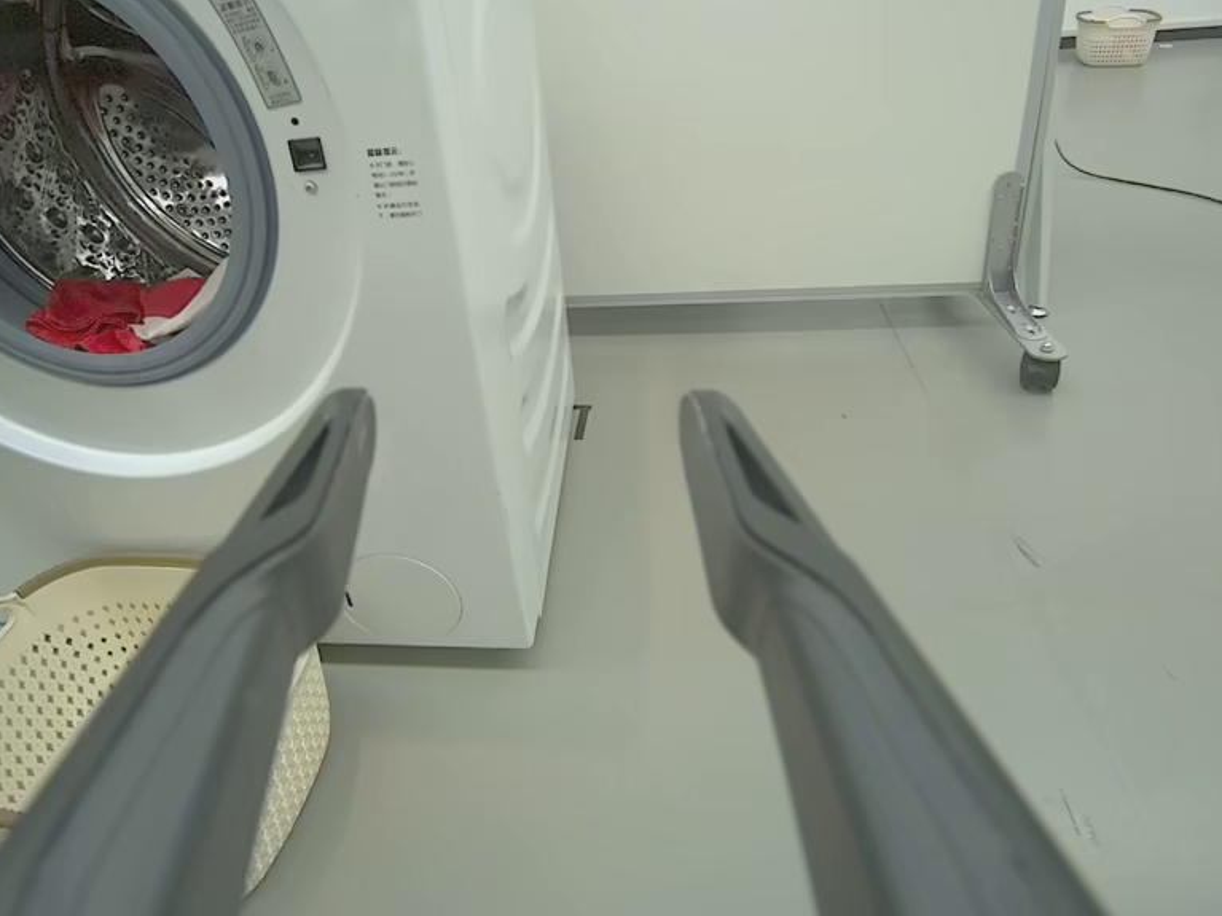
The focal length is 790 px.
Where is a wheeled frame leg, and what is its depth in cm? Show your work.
Position in the image: (1010, 188)
Edge pixels: (994, 192), (1040, 391)
Span in pixels = √((1040 - 994)² + (391 - 192)²) = 204 px
Actual span ≈ 25.6 cm
Distance from the camera = focal length · actual span / span in pixels = 790 · 25.6 / 204 = 99.1 cm
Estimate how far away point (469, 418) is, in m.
0.56
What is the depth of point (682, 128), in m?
0.99
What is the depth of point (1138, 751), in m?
0.56
